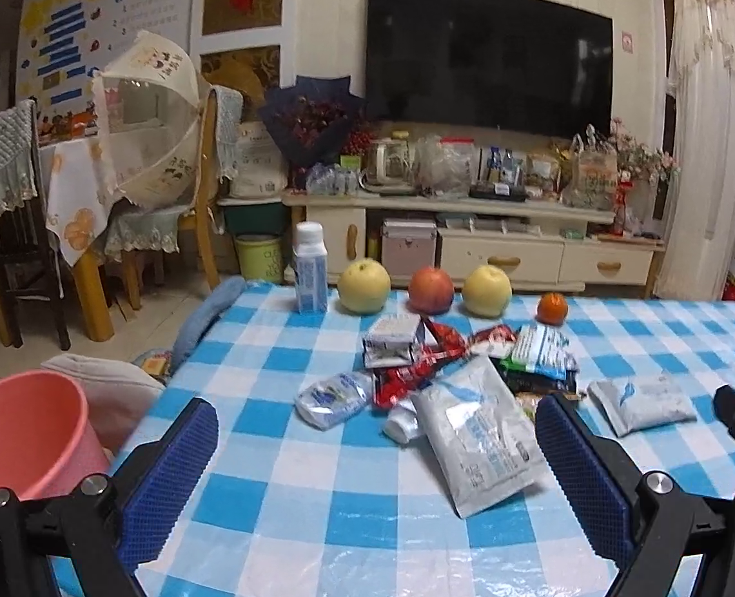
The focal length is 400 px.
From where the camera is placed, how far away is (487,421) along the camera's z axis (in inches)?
12.97

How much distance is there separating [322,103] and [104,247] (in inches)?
43.39

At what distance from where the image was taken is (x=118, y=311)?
1.533 meters

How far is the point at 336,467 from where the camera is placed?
0.333 meters

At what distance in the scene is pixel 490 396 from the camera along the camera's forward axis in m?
0.349

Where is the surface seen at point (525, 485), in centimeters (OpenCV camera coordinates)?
(13.1, 15.7, 28.5)

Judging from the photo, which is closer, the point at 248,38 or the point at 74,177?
the point at 74,177

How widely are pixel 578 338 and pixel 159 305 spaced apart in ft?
5.371

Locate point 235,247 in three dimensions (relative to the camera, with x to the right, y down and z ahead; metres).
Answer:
(-0.614, -0.233, 1.760)

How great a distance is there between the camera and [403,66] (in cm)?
153.7

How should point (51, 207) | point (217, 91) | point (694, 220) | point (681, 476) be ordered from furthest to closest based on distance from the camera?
point (694, 220), point (217, 91), point (51, 207), point (681, 476)

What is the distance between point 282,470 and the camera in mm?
326

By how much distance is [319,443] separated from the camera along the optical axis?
36.1cm

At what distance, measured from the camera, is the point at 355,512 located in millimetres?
288

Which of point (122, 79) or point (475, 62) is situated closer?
point (122, 79)

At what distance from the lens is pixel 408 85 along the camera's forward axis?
1.577 metres

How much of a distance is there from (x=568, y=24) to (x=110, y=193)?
2087 mm

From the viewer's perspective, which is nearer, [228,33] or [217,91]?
[217,91]

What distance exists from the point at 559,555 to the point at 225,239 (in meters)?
1.801

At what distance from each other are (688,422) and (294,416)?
47.2 centimetres

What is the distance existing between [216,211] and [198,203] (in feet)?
0.776

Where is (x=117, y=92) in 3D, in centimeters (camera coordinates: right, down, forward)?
(-111.1, -89.9, 131.3)

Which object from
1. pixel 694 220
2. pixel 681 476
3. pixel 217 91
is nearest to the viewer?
pixel 681 476
